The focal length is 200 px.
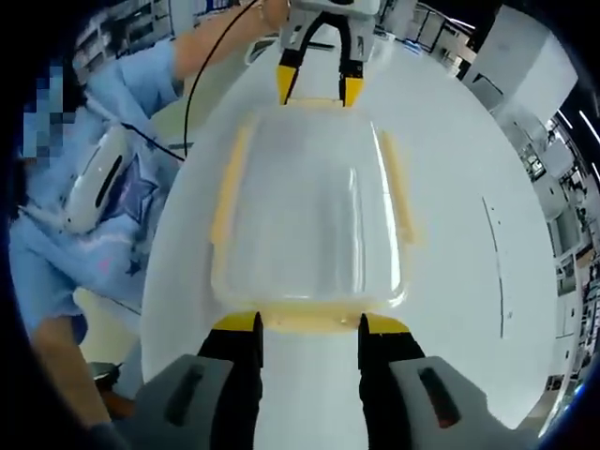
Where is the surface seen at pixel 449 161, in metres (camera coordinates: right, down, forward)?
(0.292, -0.141, 0.326)

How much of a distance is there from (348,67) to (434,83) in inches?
30.57

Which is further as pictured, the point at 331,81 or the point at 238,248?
the point at 331,81

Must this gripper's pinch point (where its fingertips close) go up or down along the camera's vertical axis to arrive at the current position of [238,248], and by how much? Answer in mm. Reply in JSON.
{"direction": "up", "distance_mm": 34}

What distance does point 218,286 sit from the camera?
0.618ft

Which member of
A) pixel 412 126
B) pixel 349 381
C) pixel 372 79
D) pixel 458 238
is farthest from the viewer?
pixel 372 79

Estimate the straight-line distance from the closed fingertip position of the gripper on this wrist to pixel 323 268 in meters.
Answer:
0.07

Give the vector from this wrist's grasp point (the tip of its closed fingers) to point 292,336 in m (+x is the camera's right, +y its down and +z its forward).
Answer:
(-0.031, 0.055, 0.054)

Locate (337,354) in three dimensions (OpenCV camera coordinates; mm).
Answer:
(27, 134, 178)

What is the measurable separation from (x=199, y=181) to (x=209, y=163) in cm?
3.3

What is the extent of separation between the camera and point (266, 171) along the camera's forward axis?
9.02 inches

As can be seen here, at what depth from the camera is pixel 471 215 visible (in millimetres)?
279

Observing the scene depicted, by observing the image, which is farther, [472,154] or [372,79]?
[372,79]

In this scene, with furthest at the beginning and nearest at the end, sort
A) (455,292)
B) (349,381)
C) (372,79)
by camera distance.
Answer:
(372,79), (455,292), (349,381)

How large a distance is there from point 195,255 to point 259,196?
103 mm

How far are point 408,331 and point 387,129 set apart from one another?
0.36 m

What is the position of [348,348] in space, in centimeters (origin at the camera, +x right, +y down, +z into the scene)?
(4.0, 12.8, 18.2)

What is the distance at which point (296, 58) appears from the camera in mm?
153

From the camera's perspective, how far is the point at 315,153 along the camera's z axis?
0.791 ft

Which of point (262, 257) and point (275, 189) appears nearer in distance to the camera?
point (262, 257)

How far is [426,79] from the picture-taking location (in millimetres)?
556

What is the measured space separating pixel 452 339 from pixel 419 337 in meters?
0.07

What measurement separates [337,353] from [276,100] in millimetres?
422

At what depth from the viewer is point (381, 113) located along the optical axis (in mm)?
349

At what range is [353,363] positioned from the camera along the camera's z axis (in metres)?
0.17

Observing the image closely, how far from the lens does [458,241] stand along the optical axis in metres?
0.25

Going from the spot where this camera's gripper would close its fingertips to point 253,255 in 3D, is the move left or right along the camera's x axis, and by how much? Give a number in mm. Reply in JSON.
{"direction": "left", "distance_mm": 70}
